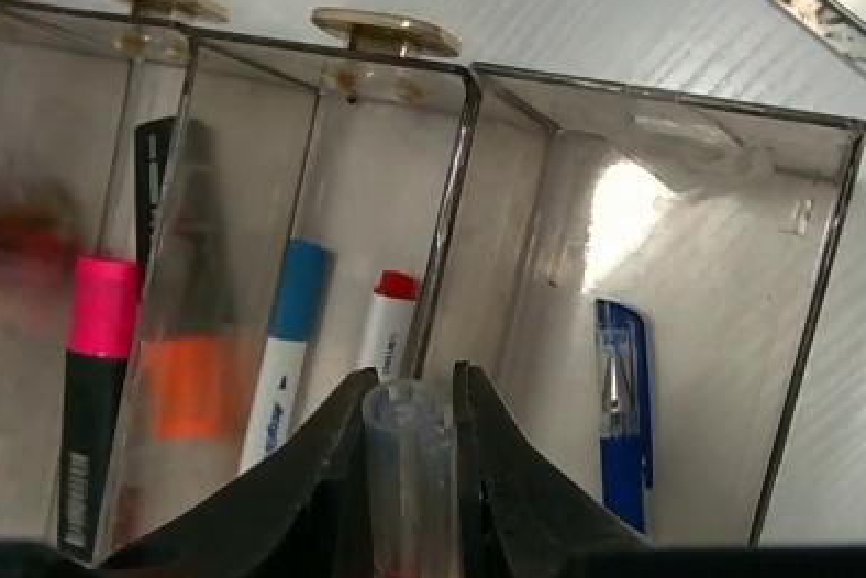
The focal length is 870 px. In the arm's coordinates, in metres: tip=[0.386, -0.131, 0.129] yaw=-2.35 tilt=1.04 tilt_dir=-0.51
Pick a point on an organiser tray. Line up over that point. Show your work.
Organiser tray: at (825, 293)
Spot straight below the gripper: (584, 378)
Offset right in the image ≈ 0.062 m
Offset up in the image ≈ 0.021 m
Image right, in the arm's axes = (cos(yaw), sin(yaw)) = (cos(-2.35), sin(-2.35)) = (-0.703, -0.711)
Image up, in the arm's axes = (-sin(yaw), cos(yaw)) = (0.711, -0.703)
Move = offset right · image right + offset up · image up = 0.062 · (-0.703, -0.711) + 0.021 · (0.711, -0.703) = (-0.029, -0.059) m
Target = tip + move = (0.386, -0.131) + (-0.029, -0.059) = (0.357, -0.190) m
Length of the move = √((-0.029)² + (-0.059)²) = 0.066 m
Lined up to begin with (within 0.02 m)? 0.066 ≥ 0.02, so no
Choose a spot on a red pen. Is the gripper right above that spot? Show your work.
Red pen: at (409, 499)
Spot straight below the gripper: (584, 378)
Offset right in the image ≈ 0.009 m (measured in the arm's xy plane; from this camera angle, the point appears left of the landing spot)
Offset up in the image ≈ -0.015 m
Image right, in the arm's axes = (cos(yaw), sin(yaw)) = (cos(-2.35), sin(-2.35)) = (-0.703, -0.711)
Image up, in the arm's axes = (-sin(yaw), cos(yaw)) = (0.711, -0.703)
Move = offset right · image right + offset up · image up = 0.009 · (-0.703, -0.711) + (-0.015) · (0.711, -0.703) = (-0.017, 0.004) m
Target = tip + move = (0.386, -0.131) + (-0.017, 0.004) = (0.369, -0.127) m
Length of the move = √((-0.017)² + 0.004²) = 0.017 m
Lined up (within 0.02 m)? 0.017 < 0.02, so yes
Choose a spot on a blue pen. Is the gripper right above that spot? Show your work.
Blue pen: at (620, 403)
Spot straight below the gripper: (584, 378)
Offset right in the image ≈ 0.011 m
Offset up in the image ≈ -0.006 m
Image right, in the arm's axes = (cos(yaw), sin(yaw)) = (cos(-2.35), sin(-2.35)) = (-0.703, -0.711)
Image up, in the arm's axes = (-sin(yaw), cos(yaw)) = (0.711, -0.703)
Move = offset right · image right + offset up · image up = 0.011 · (-0.703, -0.711) + (-0.006) · (0.711, -0.703) = (-0.012, -0.004) m
Target = tip + move = (0.386, -0.131) + (-0.012, -0.004) = (0.374, -0.135) m
Length of the move = √((-0.012)² + (-0.004)²) = 0.013 m
Lined up (within 0.02 m)? 0.013 < 0.02, so yes
